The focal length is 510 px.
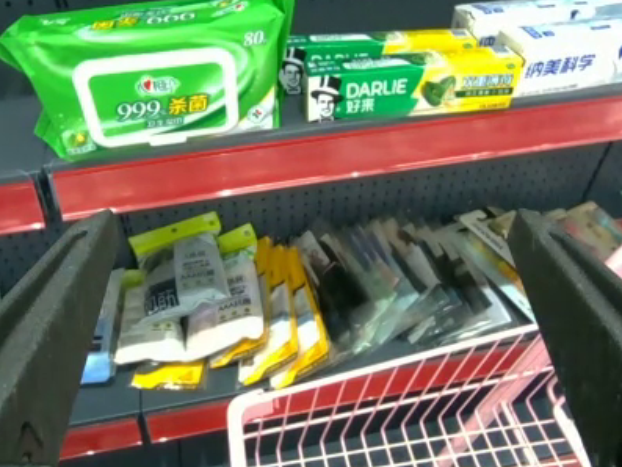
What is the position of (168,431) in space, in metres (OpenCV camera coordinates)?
(-0.199, 0.277, 0.715)

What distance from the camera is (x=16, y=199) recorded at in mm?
410

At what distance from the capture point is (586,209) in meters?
1.011

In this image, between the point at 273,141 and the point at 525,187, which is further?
the point at 525,187

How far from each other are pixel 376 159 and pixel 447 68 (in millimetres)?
94

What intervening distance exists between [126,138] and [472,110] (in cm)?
30.2

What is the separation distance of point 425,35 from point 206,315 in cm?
46.7

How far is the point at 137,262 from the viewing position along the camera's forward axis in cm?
86.2

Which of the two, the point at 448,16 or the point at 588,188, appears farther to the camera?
the point at 588,188

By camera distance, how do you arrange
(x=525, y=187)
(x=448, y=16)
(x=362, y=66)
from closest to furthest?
(x=362, y=66), (x=448, y=16), (x=525, y=187)

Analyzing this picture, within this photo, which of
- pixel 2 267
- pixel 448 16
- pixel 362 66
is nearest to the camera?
pixel 362 66

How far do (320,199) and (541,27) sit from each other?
47.9 cm

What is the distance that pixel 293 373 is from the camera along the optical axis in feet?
2.390

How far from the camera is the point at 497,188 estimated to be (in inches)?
39.75

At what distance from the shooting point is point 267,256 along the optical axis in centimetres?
85.2

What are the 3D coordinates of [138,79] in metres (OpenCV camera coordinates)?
(-0.124, -0.110, 0.373)

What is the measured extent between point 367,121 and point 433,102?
6.0 centimetres

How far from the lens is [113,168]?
0.419m

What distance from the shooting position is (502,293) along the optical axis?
0.861 metres

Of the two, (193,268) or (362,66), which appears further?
(193,268)

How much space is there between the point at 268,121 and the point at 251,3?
95 mm

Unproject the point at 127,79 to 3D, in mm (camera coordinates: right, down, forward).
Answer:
(-131, -110, 371)

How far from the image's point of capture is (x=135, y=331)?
743 millimetres
